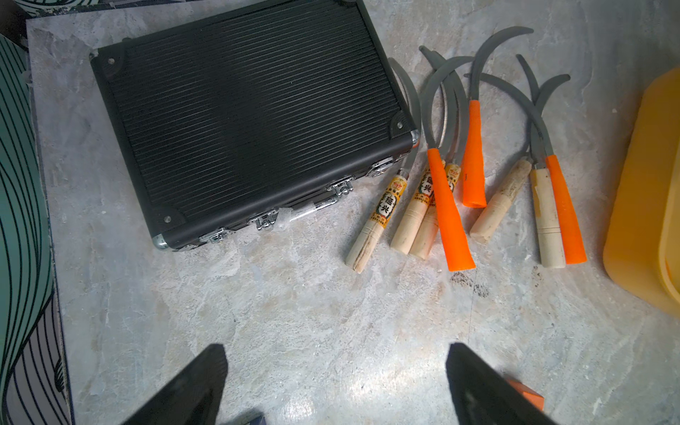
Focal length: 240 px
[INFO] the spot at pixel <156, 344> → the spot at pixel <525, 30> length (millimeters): 656
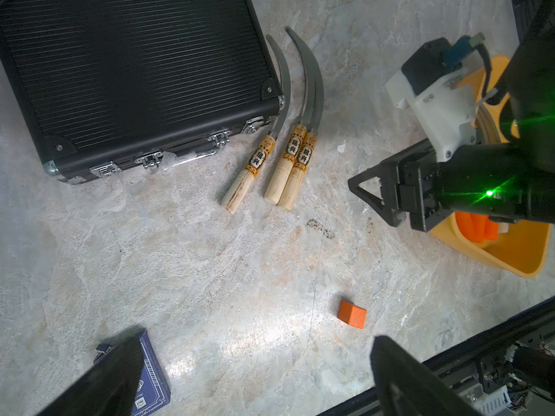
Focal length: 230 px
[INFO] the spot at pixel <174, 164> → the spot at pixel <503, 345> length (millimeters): 723
